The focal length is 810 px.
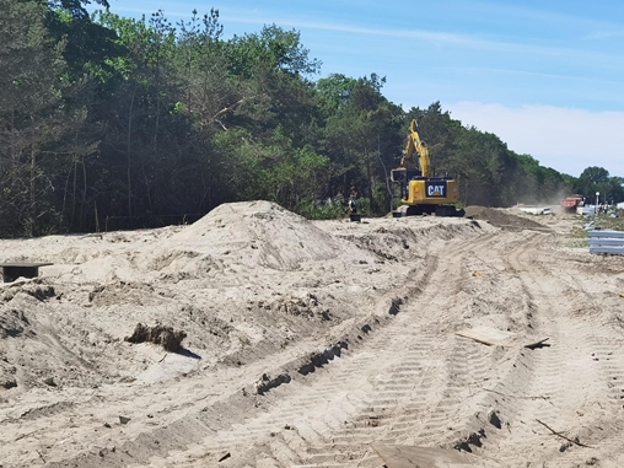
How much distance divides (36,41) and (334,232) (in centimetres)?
1093

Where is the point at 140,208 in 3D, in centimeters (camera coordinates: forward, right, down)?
(3490, -703, -108)

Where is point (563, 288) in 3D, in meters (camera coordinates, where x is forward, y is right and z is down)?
(16.50, 5.28, 1.15)

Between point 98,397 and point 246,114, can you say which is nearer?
point 98,397

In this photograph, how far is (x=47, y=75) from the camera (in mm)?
26891

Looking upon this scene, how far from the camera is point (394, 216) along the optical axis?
43.4 meters

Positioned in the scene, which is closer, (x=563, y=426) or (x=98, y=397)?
(x=563, y=426)

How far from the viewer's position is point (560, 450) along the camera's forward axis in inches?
232

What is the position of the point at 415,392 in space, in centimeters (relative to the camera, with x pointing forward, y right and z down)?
(771, 100, 152)

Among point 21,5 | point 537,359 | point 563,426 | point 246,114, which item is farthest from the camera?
point 246,114

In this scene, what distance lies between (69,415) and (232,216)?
13509mm

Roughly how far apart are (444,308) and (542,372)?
4.95 m

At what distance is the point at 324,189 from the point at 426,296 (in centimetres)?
3702

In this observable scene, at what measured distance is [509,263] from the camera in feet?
73.4

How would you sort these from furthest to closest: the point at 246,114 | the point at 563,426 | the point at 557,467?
1. the point at 246,114
2. the point at 563,426
3. the point at 557,467

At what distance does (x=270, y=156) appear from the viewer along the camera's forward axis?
41.7m

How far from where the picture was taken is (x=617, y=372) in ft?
27.7

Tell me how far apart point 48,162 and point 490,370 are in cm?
2376

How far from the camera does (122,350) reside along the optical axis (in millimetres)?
9264

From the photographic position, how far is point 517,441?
6.17 meters

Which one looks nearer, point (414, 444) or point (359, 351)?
point (414, 444)

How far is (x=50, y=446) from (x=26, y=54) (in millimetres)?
21788

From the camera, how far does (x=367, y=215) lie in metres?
53.2
